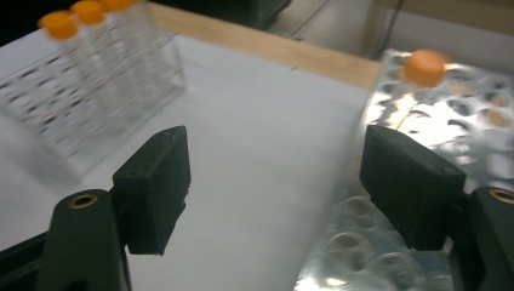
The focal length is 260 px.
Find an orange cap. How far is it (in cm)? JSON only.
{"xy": [56, 22], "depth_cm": 18.4}
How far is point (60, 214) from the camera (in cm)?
6.2
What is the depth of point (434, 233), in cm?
7.7
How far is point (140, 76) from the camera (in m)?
0.263
